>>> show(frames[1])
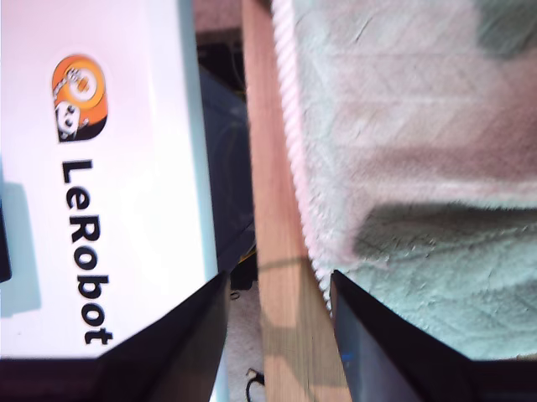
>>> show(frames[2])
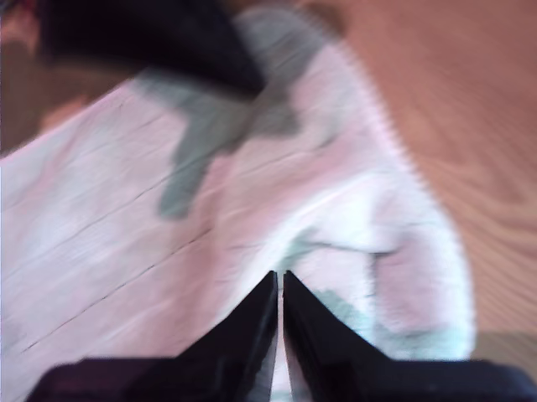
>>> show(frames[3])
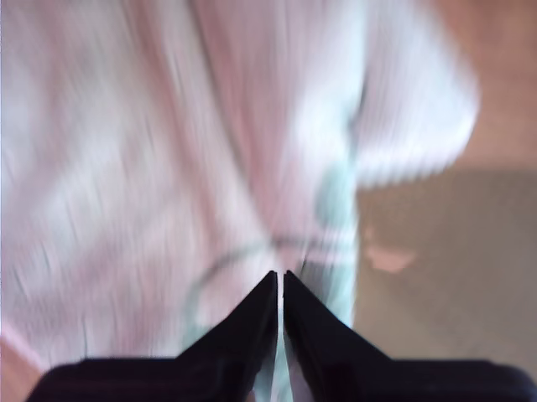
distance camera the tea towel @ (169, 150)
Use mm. 169 millimetres.
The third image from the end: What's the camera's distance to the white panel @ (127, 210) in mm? 216 millimetres.
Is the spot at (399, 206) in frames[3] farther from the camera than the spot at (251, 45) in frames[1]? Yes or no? No.
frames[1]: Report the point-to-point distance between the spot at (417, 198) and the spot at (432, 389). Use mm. 122 millimetres.
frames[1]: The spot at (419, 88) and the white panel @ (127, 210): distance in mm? 165 millimetres.
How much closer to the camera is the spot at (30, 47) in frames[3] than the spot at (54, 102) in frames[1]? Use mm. 46 millimetres.
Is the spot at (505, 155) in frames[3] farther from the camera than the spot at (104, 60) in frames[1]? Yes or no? No.
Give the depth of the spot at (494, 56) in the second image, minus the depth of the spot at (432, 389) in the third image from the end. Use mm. 163 millimetres.
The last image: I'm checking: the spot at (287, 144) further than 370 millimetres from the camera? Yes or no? No.
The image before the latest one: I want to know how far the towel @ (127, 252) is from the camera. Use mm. 209 millimetres.
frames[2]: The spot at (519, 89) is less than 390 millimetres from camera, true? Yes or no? Yes.
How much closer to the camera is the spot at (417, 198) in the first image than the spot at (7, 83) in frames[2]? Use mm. 93 millimetres.
